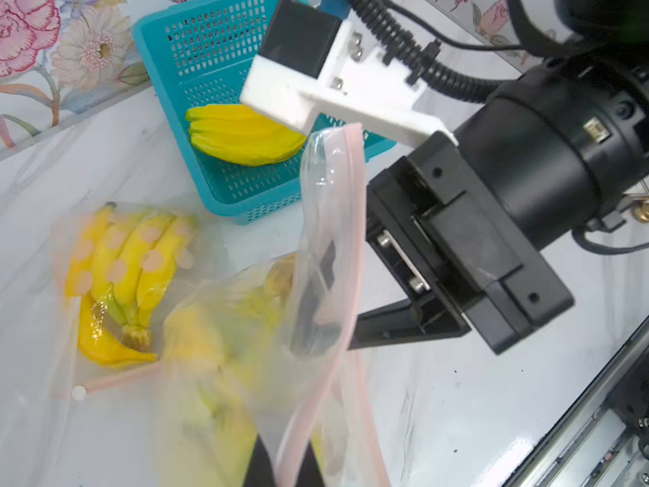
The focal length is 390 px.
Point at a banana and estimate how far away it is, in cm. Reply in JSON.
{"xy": [79, 279], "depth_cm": 41.9}
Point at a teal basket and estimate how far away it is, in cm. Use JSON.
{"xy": [198, 42], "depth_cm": 62.0}
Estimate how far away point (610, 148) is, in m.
0.13
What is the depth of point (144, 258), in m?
0.42
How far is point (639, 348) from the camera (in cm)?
47.1
